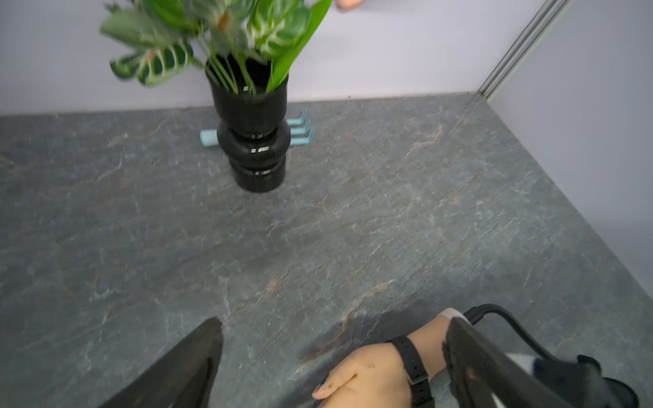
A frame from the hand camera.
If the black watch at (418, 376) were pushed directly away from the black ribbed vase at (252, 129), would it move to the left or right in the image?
right
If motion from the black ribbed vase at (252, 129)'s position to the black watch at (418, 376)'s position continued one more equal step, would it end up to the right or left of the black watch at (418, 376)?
right
